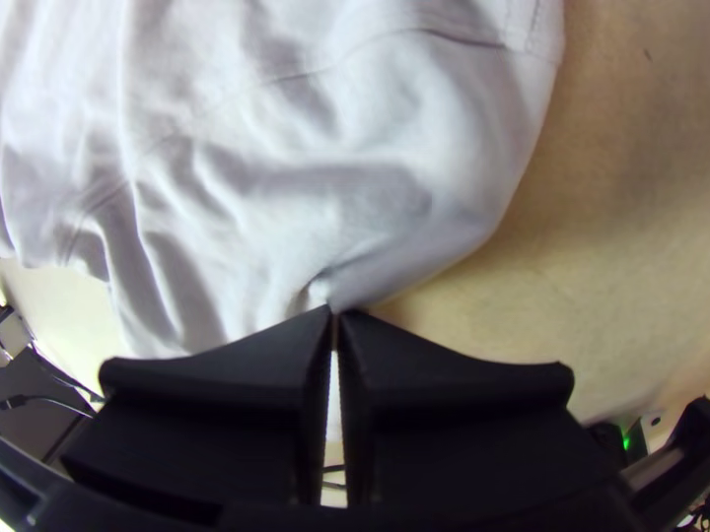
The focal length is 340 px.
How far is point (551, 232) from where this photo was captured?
9.3 centimetres

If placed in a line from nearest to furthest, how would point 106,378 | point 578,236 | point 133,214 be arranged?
point 106,378, point 578,236, point 133,214

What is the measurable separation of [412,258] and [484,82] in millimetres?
53

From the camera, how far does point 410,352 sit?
6.4 cm

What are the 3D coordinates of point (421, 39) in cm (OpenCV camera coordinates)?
(1.7, -5.2, 6.6)

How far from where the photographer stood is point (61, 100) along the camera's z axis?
0.314 feet

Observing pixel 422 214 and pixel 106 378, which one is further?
pixel 422 214

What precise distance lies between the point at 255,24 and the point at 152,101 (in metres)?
0.045

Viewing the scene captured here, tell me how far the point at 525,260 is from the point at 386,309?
5.1cm

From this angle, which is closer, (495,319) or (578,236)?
(578,236)

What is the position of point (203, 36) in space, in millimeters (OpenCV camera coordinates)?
(-44, -66, 75)

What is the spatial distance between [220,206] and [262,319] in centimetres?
4.6

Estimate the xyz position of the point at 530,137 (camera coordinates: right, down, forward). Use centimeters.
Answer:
(4.7, -3.3, 7.7)

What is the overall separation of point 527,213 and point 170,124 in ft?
0.382

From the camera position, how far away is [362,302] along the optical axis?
0.108 meters

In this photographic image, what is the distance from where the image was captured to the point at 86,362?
0.265 meters

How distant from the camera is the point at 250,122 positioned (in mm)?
88

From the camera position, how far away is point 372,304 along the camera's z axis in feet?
0.364

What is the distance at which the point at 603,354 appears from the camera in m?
0.113

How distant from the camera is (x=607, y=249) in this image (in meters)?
0.090

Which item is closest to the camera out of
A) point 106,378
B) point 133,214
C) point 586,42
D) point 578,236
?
point 106,378

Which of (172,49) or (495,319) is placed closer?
(172,49)

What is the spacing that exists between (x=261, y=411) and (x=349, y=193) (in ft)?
0.216
